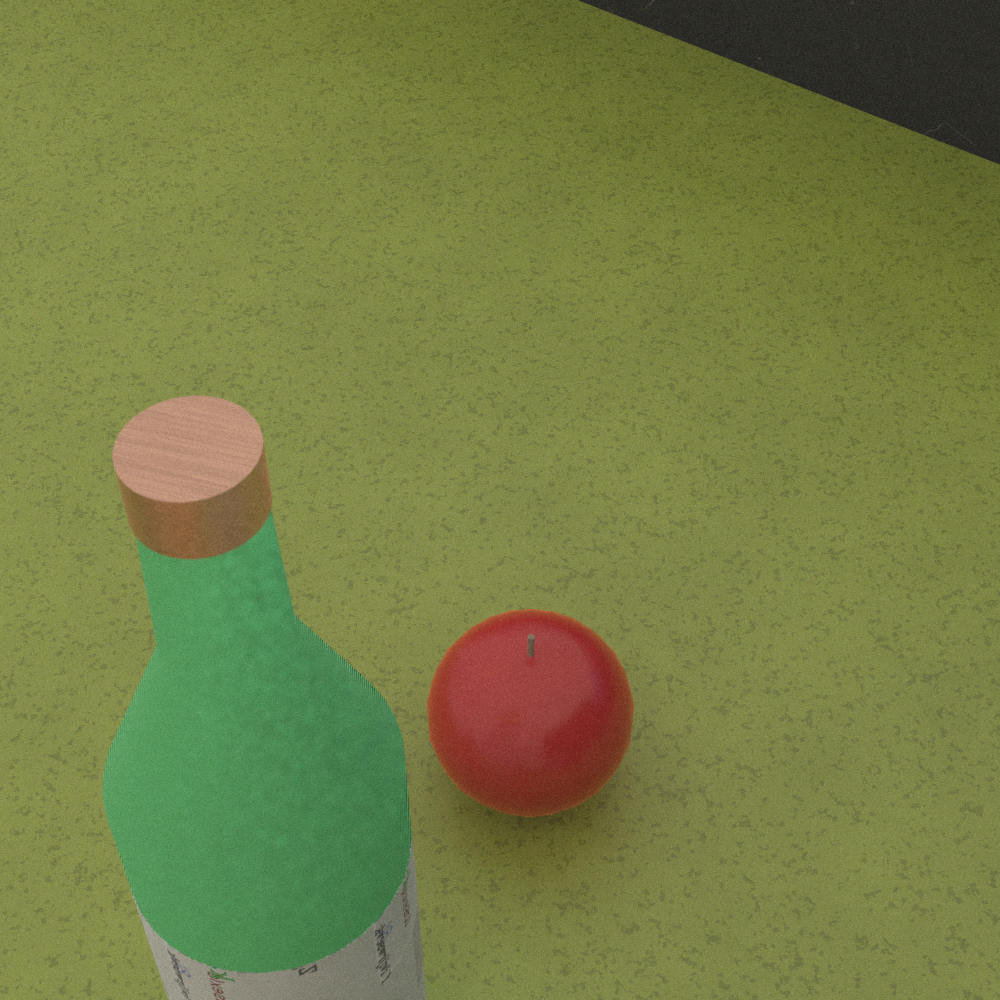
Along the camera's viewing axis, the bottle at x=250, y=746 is 370 mm out.
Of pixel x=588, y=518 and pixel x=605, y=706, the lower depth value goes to pixel x=605, y=706.
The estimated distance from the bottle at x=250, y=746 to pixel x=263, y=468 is 75 mm.
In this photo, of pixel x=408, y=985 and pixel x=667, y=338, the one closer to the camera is pixel x=408, y=985.
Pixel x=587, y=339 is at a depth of 798 mm.
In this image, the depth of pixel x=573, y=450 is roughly 747 mm.
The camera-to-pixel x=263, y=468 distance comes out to 330 mm.
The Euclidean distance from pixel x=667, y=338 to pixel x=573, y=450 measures 90 mm.
